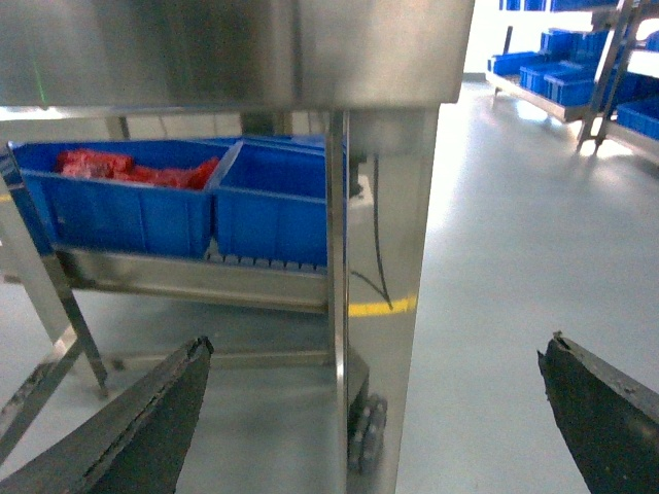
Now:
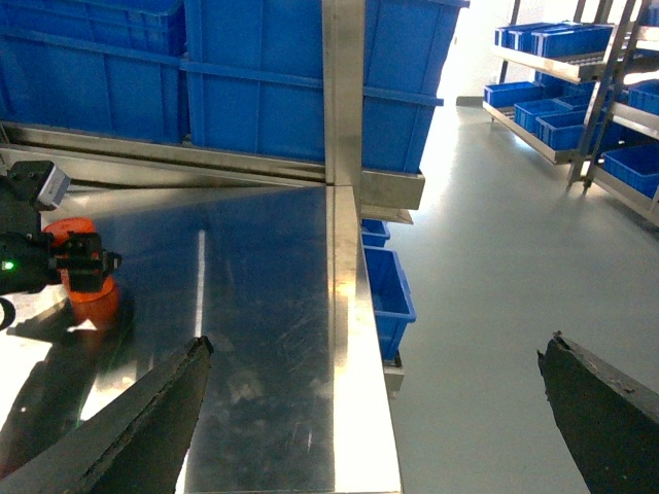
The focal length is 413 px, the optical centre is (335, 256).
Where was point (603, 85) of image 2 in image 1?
[617, 37]
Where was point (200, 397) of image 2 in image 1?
on the gripper
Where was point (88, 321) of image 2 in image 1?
out of view
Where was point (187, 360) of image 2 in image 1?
on the gripper
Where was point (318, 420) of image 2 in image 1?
out of view
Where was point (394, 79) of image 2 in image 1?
out of view
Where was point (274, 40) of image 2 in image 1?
out of view
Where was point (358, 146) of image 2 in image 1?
out of view
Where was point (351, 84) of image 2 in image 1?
out of view
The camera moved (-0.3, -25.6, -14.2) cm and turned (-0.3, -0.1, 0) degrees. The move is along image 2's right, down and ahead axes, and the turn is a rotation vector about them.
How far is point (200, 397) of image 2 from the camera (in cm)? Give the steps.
Match in image 1: it moves with the camera, so can't triangulate
Depth ≈ 9.7 cm
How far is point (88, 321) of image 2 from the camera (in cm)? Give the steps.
Match in image 1: out of view, so can't triangulate
Depth ≈ 42.9 cm
